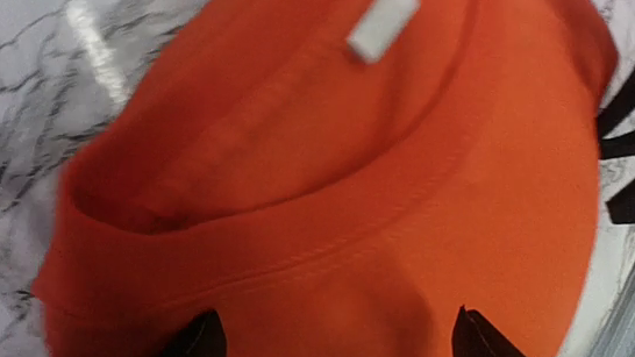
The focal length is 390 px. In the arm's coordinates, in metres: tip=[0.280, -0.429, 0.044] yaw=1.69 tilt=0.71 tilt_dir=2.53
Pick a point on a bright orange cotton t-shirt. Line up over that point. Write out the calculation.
Bright orange cotton t-shirt: pixel (290, 186)
Where the gripper would land: (315, 318)
Error right in the image ~ -0.006 m
Error up in the image ~ 0.039 m
Image right, in the arm's axes = (cos(yaw), sin(yaw)) = (cos(1.69), sin(1.69)) = (-0.119, 0.993)
Image up, in the arm's axes = (-sin(yaw), cos(yaw)) = (-0.993, -0.119)
Move = error right * image right + error up * image up = -0.006 * (-0.119, 0.993) + 0.039 * (-0.993, -0.119) = (-0.038, -0.011) m
Goal = tip + move = (0.280, -0.429) + (-0.038, -0.011) = (0.242, -0.440) m
Distance to move = sqrt((-0.038)**2 + (-0.011)**2) = 0.040 m
Lined up to begin with (within 0.02 m)? 0.040 >= 0.02, so no
